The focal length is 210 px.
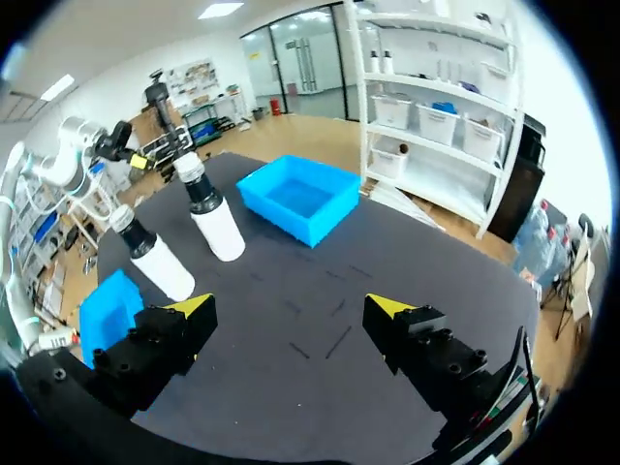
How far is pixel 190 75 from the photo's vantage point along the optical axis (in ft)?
9.864

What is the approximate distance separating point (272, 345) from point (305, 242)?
0.640 ft

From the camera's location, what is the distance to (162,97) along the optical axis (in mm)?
1648

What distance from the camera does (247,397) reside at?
20.0 cm

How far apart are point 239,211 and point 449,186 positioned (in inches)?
64.17

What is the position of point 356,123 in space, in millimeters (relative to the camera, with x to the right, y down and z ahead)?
(996, -1804, 3158)

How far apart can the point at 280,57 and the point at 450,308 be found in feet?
15.778

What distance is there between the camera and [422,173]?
4.811 feet

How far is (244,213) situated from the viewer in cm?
48.3

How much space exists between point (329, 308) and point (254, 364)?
14.1cm

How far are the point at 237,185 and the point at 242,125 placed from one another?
4.132 metres

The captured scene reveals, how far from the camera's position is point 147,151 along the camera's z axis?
2774mm

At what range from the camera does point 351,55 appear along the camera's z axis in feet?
7.682

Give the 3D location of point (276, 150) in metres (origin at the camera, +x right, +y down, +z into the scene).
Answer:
(-0.306, -1.050, 2.681)

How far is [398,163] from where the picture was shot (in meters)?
1.355

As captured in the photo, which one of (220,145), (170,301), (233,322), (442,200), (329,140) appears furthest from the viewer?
(220,145)

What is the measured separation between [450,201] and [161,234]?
1698 mm

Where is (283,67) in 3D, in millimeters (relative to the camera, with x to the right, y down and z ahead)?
(-329, -3395, 3380)

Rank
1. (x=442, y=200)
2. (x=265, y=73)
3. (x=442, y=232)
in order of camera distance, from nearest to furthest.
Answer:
1. (x=442, y=232)
2. (x=442, y=200)
3. (x=265, y=73)

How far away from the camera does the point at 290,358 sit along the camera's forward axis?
24.1 centimetres

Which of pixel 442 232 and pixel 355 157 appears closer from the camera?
pixel 442 232

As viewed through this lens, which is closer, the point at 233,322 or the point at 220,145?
the point at 233,322
